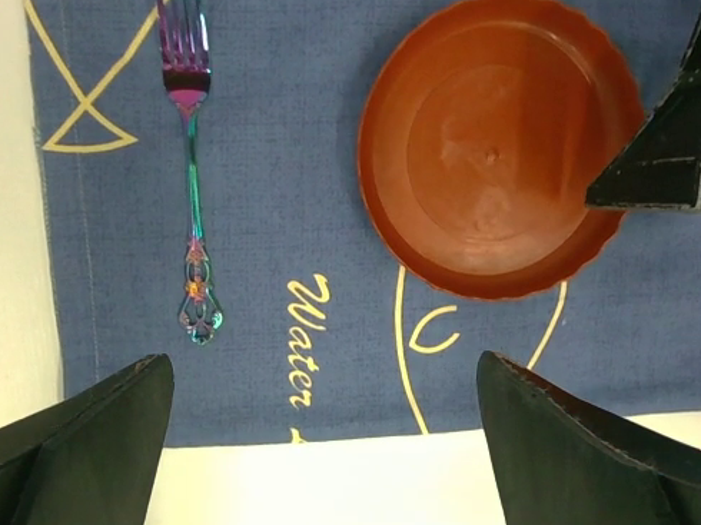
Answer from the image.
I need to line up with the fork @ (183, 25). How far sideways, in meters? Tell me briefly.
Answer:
Compared with the fingertips, the fork @ (183, 25) sits off to the side by 0.077 meters left.
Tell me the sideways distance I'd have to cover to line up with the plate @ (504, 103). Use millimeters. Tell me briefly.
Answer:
Taken left-right from the claw, the plate @ (504, 103) is located 108 millimeters right.
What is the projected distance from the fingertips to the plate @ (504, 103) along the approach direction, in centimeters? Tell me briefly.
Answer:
For the fingertips to be even with the plate @ (504, 103), the arm must advance 22.2 centimeters.
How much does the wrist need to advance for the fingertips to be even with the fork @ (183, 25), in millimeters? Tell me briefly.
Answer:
Along the tool axis, the fork @ (183, 25) sits beyond the tool tip by 226 millimeters.
